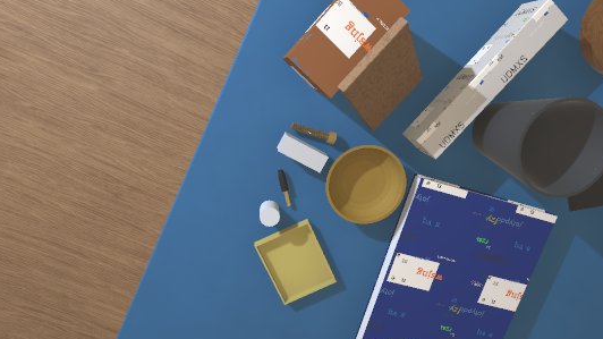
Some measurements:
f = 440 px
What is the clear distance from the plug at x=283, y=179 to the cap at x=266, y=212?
Approximately 9mm.
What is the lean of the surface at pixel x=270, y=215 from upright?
Approximately 89°.
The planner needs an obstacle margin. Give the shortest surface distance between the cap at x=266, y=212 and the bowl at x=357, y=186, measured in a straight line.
Approximately 52mm.
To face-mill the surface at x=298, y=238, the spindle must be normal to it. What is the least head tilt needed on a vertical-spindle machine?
Approximately 0°.
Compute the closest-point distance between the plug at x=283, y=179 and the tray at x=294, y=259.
Approximately 23mm.
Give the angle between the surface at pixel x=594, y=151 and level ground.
Approximately 83°.
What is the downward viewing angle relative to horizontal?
Approximately 76°.
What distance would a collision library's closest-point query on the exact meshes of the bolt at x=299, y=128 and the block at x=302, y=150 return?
Approximately 5mm.
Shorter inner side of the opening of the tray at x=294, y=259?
Approximately 60mm.
